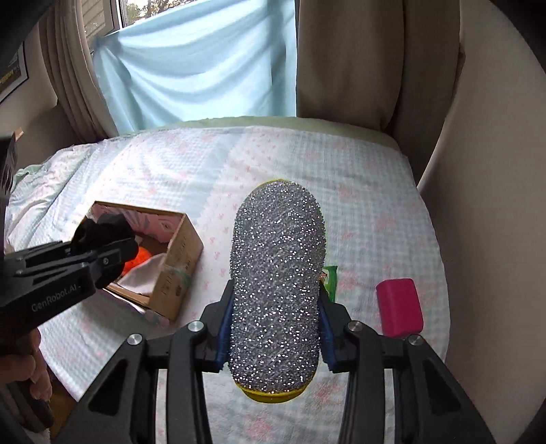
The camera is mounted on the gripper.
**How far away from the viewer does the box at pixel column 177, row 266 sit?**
~31.8 cm

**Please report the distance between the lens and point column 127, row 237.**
~14.2 cm

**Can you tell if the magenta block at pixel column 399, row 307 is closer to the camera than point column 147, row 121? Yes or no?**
yes

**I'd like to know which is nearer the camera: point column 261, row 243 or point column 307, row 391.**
point column 261, row 243

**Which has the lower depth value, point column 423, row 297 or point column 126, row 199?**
point column 423, row 297

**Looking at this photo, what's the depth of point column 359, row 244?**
~38.0 cm

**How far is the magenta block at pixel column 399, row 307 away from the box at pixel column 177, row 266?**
~36.3 cm

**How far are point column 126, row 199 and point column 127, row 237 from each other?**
~50.5 cm

